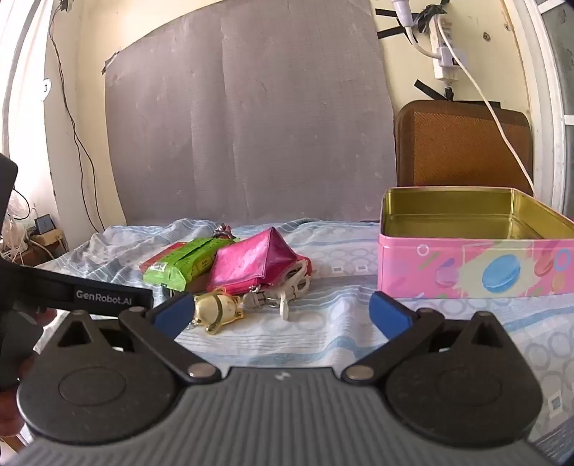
Query: Need depth of the surface at [199, 260] from the camera.
Result: The surface at [199, 260] sits 331 mm from the camera.
Query: Report the depth value at the surface at [73, 217].
Result: The distance between the camera and the surface at [73, 217] comes out to 671 mm.
Query: Say the depth of the surface at [209, 351].
Result: The distance from the camera to the surface at [209, 351] is 218 mm.
Query: what is distance of the surface at [233, 314] to the camera
Result: The surface at [233, 314] lies at roughly 264 mm from the camera.
